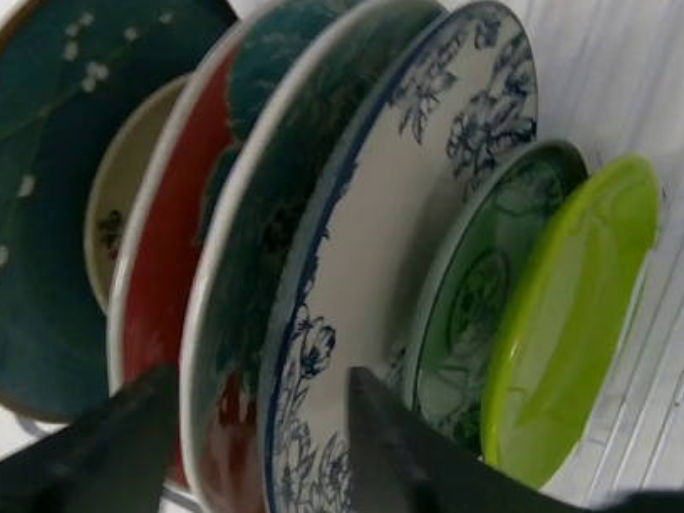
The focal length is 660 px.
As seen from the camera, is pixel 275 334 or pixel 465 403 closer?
pixel 275 334

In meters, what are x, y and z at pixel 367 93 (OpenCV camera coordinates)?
(0.008, -0.056, 0.232)

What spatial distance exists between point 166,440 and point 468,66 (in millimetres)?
177

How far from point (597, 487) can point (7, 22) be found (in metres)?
0.344

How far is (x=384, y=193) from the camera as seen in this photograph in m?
0.224

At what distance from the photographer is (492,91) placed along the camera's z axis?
0.272 meters

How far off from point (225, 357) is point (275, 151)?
0.064 metres

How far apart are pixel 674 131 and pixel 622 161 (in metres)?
0.107

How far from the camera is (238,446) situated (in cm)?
21.6

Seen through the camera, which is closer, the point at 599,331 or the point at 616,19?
the point at 599,331

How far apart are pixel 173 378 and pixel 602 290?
0.192 metres

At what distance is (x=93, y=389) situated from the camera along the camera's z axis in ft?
0.991

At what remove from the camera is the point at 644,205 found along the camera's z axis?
28.9cm

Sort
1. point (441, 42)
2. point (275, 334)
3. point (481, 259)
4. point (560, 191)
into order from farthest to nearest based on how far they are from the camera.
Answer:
point (560, 191) > point (481, 259) > point (441, 42) > point (275, 334)

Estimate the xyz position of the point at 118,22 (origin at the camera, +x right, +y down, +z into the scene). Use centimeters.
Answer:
(-9.3, -9.7, 27.2)

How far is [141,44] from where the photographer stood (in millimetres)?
291

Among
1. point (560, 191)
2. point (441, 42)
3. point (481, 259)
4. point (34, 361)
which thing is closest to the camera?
point (441, 42)

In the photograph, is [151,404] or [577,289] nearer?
[151,404]

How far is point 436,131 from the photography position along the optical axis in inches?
9.65

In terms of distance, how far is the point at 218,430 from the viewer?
20.4cm

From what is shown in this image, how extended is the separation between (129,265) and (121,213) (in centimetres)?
11.2

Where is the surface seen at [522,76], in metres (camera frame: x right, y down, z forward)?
(0.074, -0.074, 0.285)

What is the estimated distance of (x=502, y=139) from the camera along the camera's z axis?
0.297 meters
